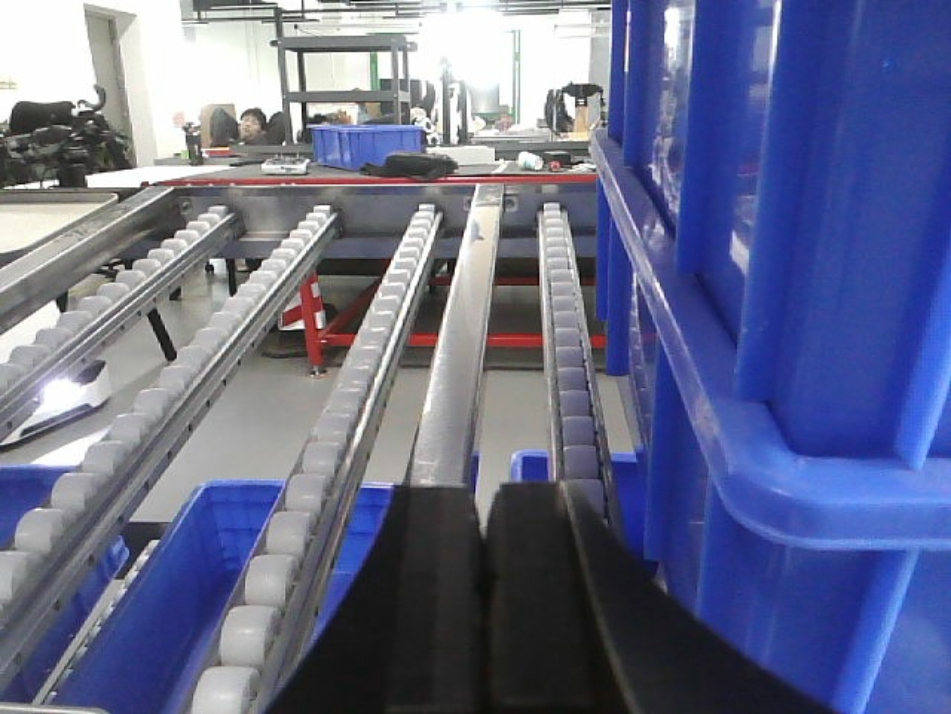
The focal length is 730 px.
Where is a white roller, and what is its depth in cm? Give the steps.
Pixel: (226, 690)
Edge pixels: (195, 690), (254, 690)
Size in the image = 254 - 195 = 59 px
True size: about 2.6 cm
Distance = focal length * true size / size in the image = 730 * 2.6 / 59 = 32.2 cm
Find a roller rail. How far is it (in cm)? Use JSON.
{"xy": [61, 539], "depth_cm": 45.2}
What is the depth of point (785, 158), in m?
0.195
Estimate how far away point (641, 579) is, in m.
0.089
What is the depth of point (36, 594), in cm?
42.4
